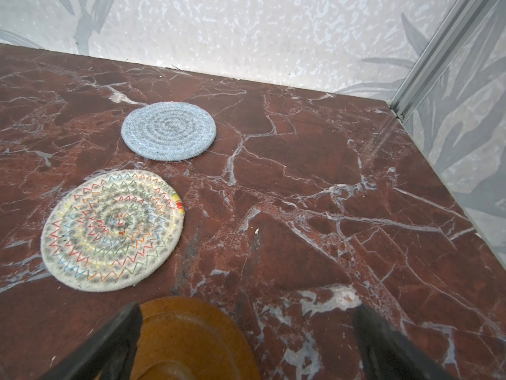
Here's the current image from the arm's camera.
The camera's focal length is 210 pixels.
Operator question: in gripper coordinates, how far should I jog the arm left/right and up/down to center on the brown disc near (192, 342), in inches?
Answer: left by 1.2 inches, down by 2.1 inches
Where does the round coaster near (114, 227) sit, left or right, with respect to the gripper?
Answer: left
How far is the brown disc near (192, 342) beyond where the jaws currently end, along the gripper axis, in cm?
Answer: 2.0 centimeters
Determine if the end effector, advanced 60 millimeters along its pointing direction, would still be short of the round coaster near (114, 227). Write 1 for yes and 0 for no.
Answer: 1
